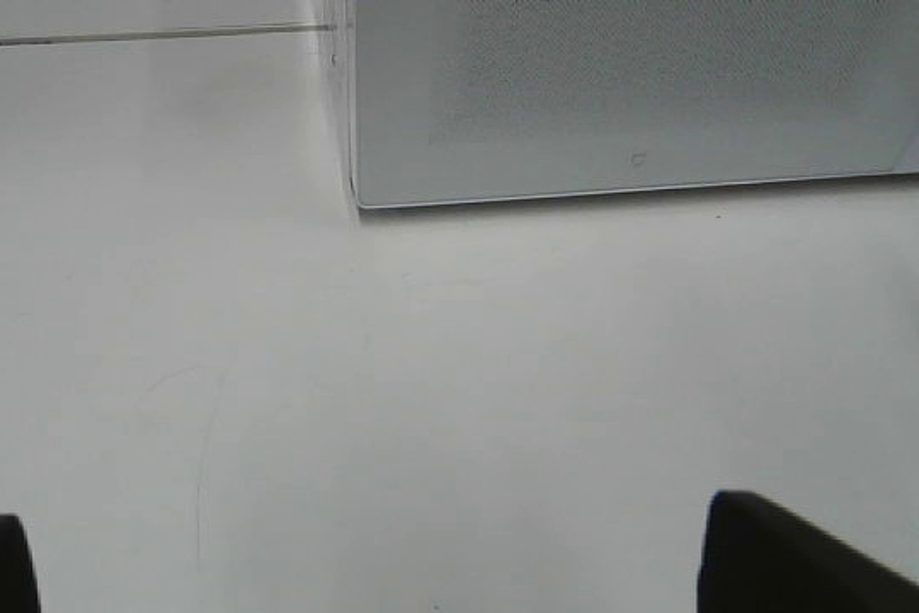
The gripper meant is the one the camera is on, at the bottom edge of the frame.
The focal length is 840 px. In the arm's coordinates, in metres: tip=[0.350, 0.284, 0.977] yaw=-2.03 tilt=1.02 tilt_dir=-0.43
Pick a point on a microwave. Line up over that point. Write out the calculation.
Microwave: at (470, 101)
Spot straight below the gripper: below the image
Offset right in the image ≈ 0.054 m
Offset up in the image ≈ 0.370 m
Image right, in the arm's axes = (cos(yaw), sin(yaw)) = (cos(-2.03), sin(-2.03)) = (-0.443, -0.896)
Image up, in the arm's axes = (-sin(yaw), cos(yaw)) = (0.896, -0.443)
Move = offset right × image right + offset up × image up = 0.054 × (-0.443, -0.896) + 0.370 × (0.896, -0.443) = (0.308, -0.212) m
New position = tip + move = (0.350, 0.284) + (0.308, -0.212) = (0.658, 0.072) m
Distance to move = √(0.308² + (-0.212)²) = 0.374 m
Lined up already (within 0.02 m)? 0.374 ≥ 0.02, so no
